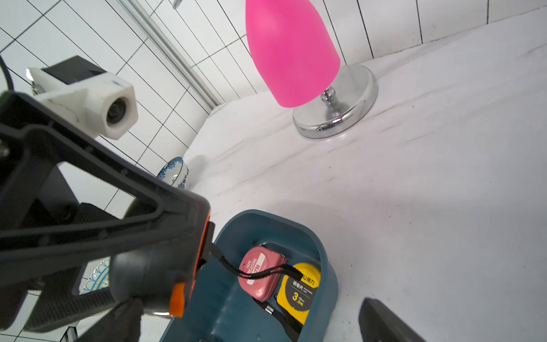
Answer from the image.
point x=253, y=261 z distance from camera	0.309 metres
measured depth of point x=258, y=97	0.645 metres
camera-to-point x=501, y=34 distance	0.337 metres
